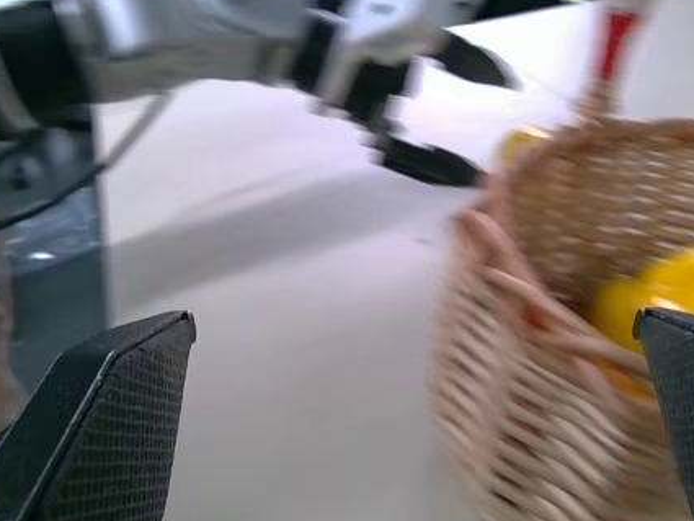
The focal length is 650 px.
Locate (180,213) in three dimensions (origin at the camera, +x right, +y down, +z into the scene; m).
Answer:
(-0.109, -0.031, 0.429)

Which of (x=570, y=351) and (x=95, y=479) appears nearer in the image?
(x=95, y=479)

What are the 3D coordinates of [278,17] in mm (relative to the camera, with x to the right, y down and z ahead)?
(-33, -118, 320)

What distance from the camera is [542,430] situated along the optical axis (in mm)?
178

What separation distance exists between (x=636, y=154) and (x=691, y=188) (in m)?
0.033

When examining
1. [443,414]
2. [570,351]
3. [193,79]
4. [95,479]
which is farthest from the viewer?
[193,79]

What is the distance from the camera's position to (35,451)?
6.1 centimetres

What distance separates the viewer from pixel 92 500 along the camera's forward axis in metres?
0.064

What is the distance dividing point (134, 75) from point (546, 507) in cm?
26.8

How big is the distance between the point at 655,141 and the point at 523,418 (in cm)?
15.2

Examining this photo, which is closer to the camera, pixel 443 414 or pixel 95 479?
pixel 95 479

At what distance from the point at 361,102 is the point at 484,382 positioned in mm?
201

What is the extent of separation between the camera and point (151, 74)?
324mm

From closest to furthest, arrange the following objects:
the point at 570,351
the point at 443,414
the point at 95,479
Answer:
1. the point at 95,479
2. the point at 570,351
3. the point at 443,414

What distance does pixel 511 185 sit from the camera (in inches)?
9.33

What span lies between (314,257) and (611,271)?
0.161 metres

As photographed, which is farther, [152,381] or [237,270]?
[237,270]

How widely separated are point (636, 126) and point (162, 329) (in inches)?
9.43

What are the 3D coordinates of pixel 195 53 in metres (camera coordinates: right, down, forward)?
(-0.073, -0.100, 0.319)

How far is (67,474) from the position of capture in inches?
2.38

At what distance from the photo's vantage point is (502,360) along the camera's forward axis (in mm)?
186

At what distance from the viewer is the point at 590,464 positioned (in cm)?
16.9

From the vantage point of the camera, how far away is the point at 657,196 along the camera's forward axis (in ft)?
0.938
